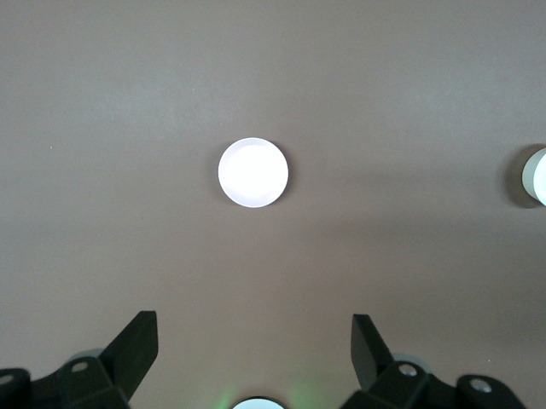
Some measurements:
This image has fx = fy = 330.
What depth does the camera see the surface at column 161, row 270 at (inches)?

25 in

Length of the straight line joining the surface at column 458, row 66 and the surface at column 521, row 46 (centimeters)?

11 cm

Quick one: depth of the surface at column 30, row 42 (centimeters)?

57 cm

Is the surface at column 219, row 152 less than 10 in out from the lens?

no

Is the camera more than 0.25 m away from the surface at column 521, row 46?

yes

